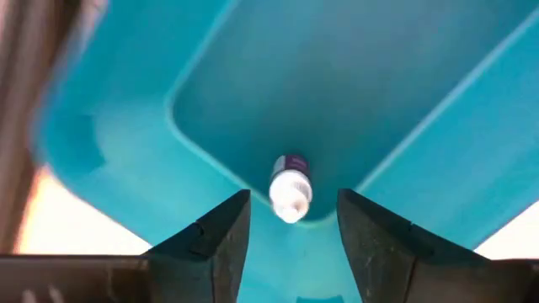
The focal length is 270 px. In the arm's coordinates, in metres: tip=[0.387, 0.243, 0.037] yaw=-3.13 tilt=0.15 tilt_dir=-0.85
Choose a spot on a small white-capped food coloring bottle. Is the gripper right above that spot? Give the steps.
Small white-capped food coloring bottle: at (290, 189)
Spot straight below the gripper: (297, 198)
Error right in the image ≈ -0.003 m
Error up in the image ≈ 0.003 m
Image right, in the arm's axes = (cos(yaw), sin(yaw)) = (cos(-3.13), sin(-3.13)) = (-1.000, -0.012)
Image up, in the arm's axes = (-sin(yaw), cos(yaw)) = (0.012, -1.000)
Move = error right × image right + error up × image up = -0.003 × (-1.000, -0.012) + 0.003 × (0.012, -1.000) = (0.003, -0.003) m
New position = tip + move = (0.387, 0.243) + (0.003, -0.003) = (0.390, 0.240) m
Distance to move = √(0.003² + (-0.003)²) = 0.004 m
Lined up (within 0.02 m)? 0.004 < 0.02, so yes
